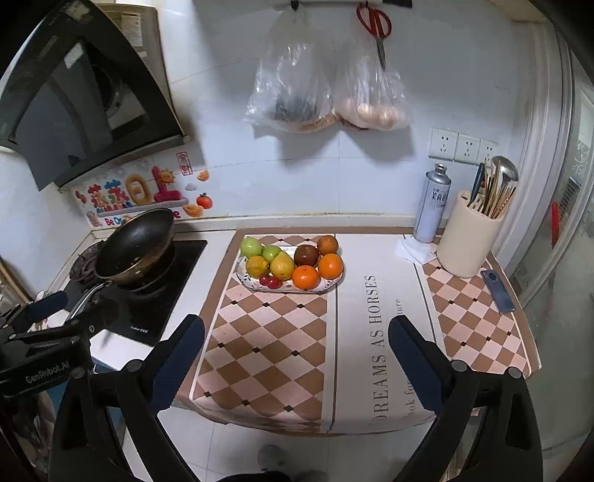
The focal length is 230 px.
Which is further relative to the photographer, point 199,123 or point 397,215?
point 397,215

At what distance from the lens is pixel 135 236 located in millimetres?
659

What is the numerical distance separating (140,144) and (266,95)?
406 millimetres

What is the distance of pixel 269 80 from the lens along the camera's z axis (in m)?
0.362

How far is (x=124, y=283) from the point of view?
49.3cm

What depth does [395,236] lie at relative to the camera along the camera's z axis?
0.677 m

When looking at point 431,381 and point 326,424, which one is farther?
point 326,424

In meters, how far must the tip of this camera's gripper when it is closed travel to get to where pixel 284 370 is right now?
0.350

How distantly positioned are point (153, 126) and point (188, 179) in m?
0.240

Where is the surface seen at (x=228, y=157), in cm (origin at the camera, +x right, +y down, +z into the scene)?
(-19.4, -27.7, 61.3)

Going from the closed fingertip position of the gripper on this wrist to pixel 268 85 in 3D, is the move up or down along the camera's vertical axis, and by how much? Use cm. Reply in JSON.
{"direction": "up", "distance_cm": 36.8}

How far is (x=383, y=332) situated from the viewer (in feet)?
1.484

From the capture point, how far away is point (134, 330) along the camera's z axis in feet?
1.603

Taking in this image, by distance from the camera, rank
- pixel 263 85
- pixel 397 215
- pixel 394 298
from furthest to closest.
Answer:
pixel 397 215
pixel 394 298
pixel 263 85

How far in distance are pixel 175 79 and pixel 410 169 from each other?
2.356ft

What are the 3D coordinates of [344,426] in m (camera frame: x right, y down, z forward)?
(0.099, 0.352, 0.357)

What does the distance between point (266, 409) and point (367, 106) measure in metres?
0.630

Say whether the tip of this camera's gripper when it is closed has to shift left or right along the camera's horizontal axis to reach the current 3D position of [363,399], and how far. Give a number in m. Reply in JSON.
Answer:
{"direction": "right", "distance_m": 0.126}

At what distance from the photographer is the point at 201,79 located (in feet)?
1.448

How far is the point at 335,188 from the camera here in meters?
0.658

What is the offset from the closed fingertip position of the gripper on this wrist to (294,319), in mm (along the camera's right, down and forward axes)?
(-4, 116, 375)

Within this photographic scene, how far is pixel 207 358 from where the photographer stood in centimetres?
44.1

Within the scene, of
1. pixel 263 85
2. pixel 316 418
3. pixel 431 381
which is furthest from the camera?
pixel 263 85

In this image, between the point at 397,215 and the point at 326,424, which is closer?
the point at 326,424

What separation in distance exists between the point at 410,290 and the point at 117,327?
2.681 feet

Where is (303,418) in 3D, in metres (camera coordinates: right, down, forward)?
(0.014, 0.304, 0.340)

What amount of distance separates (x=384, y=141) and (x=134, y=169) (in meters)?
0.828
